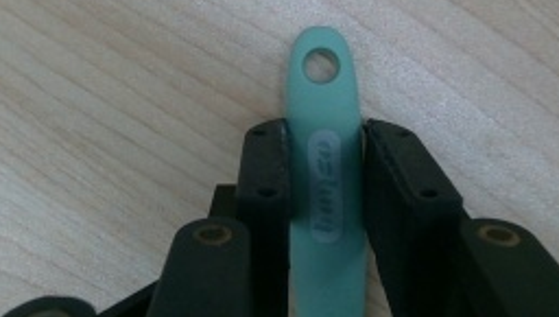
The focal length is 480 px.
**Between the surface at column 372, row 145 and the surface at column 446, row 68, what's the distance? Reply in plain English.**
About 0.035 m apart.

**Between the surface at column 459, row 112 and the surface at column 492, row 184, what's the distance? Reply in plain English.**
About 0.019 m apart.

**Between the surface at column 461, row 226 and the surface at column 269, row 84, what's the distance? Reply in plain English.**
About 0.056 m apart.

**From the camera, how far is the surface at column 459, row 112? Reply in plain English.**
Looks like 0.108 m.

**How far from the camera would you say the surface at column 492, row 184 is? Reply in plain English.**
Roughly 0.110 m.

**How far off is the surface at column 66, row 291 from whoever took this picture? Reply in plain English.**
Estimated at 0.118 m.

**From where the camera is, is the surface at column 372, row 145 the more distant one compared to the surface at column 269, row 84?**
No

**Depth reading at the surface at column 446, row 68? Reply in plain English.**
I'd estimate 0.107 m.

